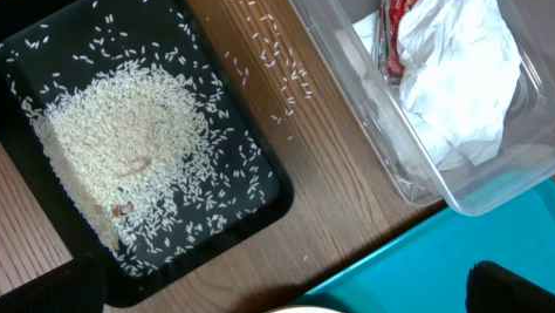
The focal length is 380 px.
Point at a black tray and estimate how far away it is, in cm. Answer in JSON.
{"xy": [48, 1], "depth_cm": 33.1}
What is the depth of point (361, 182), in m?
0.368
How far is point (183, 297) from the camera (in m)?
0.351
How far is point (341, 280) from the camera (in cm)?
36.2
